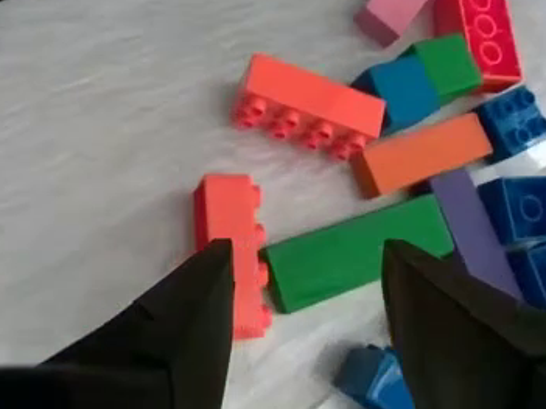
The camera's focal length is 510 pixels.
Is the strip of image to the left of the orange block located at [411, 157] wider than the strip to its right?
yes
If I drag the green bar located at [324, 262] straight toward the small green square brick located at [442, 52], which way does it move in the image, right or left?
right
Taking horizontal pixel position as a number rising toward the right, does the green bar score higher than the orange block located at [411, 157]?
no
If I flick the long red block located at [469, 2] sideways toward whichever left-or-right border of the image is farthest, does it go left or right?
left
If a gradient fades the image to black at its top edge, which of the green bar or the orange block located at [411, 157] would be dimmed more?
the orange block
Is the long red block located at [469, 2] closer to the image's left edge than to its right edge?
no
